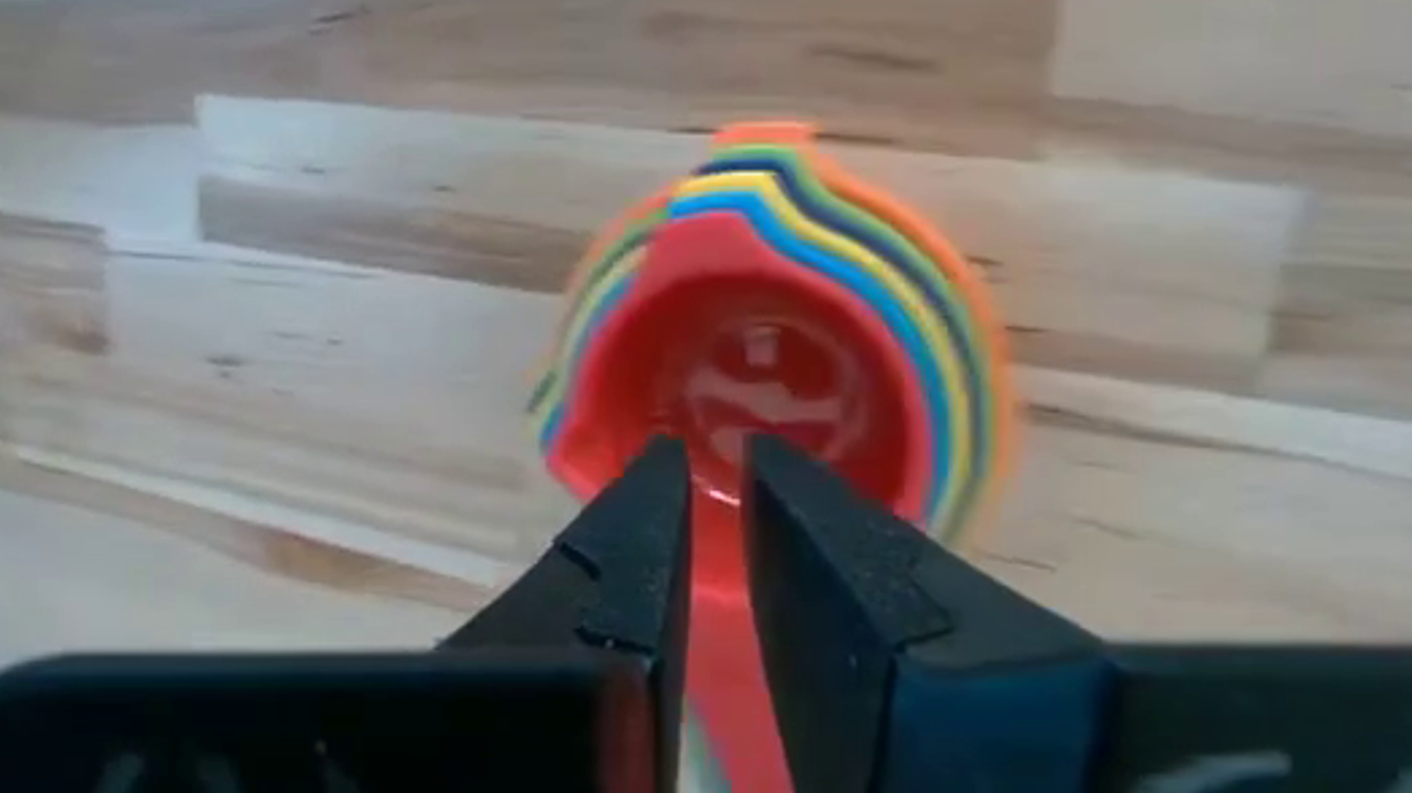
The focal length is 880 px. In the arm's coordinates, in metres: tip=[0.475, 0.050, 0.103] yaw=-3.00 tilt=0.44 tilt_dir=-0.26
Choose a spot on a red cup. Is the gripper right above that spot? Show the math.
Red cup: at (754, 397)
Spot straight below the gripper: (804, 384)
Error right in the image ≈ -0.009 m
Error up in the image ≈ -0.004 m
Image right, in the arm's axes = (cos(yaw), sin(yaw)) = (cos(-3.00), sin(-3.00)) = (-0.990, -0.141)
Image up, in the arm's axes = (-sin(yaw), cos(yaw)) = (0.141, -0.990)
Move = error right × image right + error up × image up = -0.009 × (-0.990, -0.141) + (-0.004) × (0.141, -0.990) = (0.008, 0.005) m
Goal = tip + move = (0.475, 0.050) + (0.008, 0.005) = (0.483, 0.055) m
Length of the move = √(0.008² + 0.005²) = 0.009 m
Lined up (within 0.02 m)? 0.009 < 0.02, so yes
